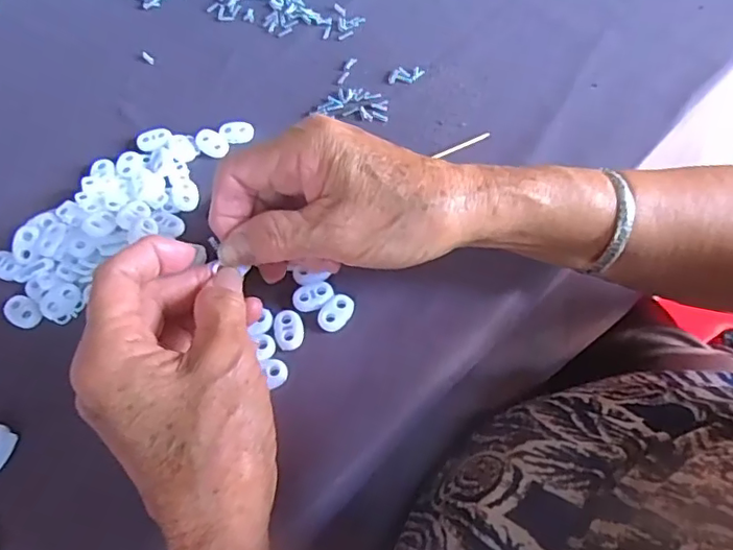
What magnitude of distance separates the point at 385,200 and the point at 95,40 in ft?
1.094

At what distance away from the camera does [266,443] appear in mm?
219

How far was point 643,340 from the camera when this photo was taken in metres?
0.407

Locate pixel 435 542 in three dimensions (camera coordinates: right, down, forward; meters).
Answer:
(0.034, 0.129, 0.285)

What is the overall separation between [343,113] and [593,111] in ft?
0.564

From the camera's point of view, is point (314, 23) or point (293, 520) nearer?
point (293, 520)

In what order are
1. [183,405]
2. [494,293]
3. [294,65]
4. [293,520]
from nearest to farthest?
[183,405], [293,520], [494,293], [294,65]

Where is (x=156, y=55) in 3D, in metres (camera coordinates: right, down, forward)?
(-0.157, -0.163, 0.440)

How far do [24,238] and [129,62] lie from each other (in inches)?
6.78

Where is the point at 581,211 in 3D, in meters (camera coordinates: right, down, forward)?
(0.100, -0.030, 0.274)

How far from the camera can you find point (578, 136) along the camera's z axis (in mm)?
394

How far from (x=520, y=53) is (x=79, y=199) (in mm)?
319

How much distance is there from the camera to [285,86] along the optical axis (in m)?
0.424

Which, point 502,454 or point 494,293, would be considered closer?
point 502,454

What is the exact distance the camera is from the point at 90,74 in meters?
0.439

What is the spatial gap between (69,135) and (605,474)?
1.276ft

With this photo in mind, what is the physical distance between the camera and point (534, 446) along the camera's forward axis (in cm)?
28.9

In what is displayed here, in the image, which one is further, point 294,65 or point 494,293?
point 294,65

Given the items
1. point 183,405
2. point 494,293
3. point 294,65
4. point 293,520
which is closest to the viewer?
point 183,405

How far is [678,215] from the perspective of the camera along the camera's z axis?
0.930 feet

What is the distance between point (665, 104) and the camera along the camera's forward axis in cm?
40.7

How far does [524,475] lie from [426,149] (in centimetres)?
21.4

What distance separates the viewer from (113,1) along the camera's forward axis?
1.569 feet
